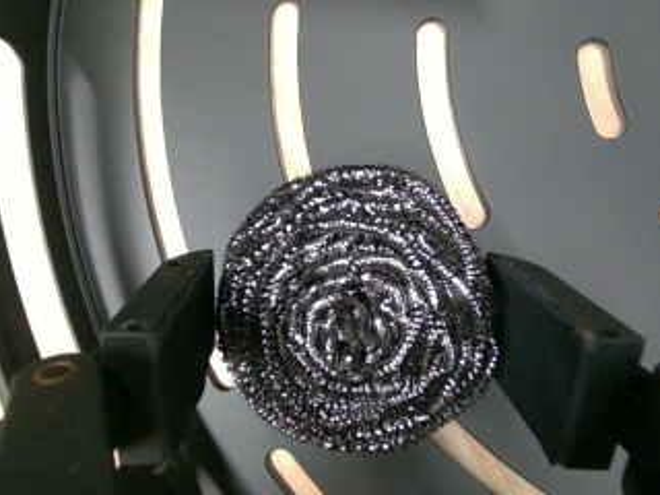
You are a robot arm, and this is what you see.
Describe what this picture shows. A round, shiny metal scourer sits between two black gripper fingers above a dark grey surface with long slots that show a pale, wood-like surface beneath.
Find which of the steel wool scourer at (x=355, y=308) and the spot at (x=500, y=246) lies farther from the camera. The spot at (x=500, y=246).
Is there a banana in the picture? No, there isn't.
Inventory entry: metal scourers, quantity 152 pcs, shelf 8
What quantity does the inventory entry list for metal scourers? 152 pcs
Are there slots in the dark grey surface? Yes, several.
